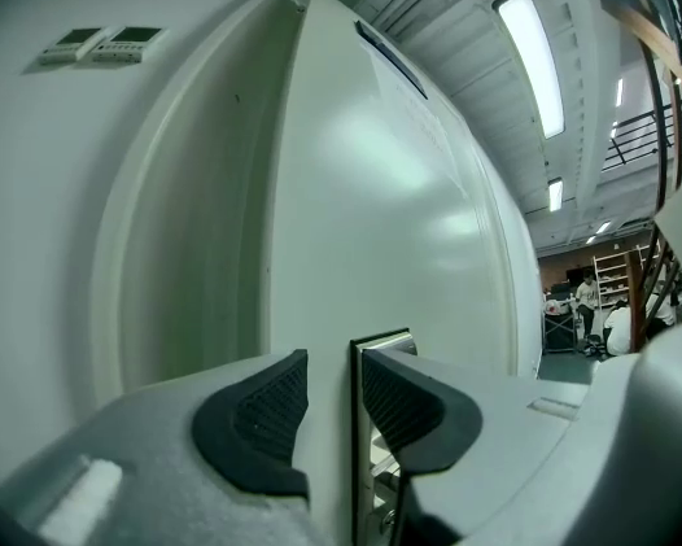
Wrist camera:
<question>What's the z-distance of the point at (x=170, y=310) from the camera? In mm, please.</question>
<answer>110 mm.</answer>
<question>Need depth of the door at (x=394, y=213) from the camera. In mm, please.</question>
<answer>178 mm.</answer>
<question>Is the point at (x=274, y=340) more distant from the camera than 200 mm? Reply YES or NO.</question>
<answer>NO.</answer>
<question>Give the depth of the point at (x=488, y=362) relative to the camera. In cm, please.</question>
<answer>39.7 cm.</answer>
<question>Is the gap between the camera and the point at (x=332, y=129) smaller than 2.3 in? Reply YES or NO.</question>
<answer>NO.</answer>
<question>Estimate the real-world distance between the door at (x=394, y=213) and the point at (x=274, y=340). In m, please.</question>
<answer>0.150 m.</answer>
